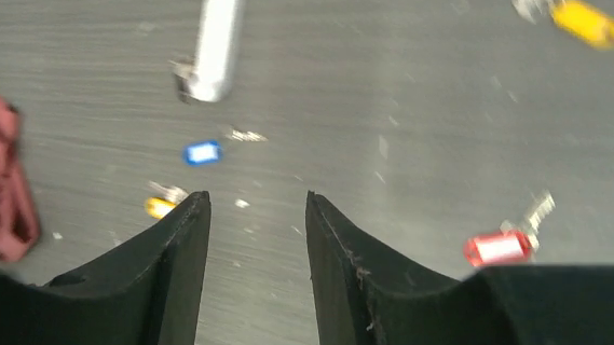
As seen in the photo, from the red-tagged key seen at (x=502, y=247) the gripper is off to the left.
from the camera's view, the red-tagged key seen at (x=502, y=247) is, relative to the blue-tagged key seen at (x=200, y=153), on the right.
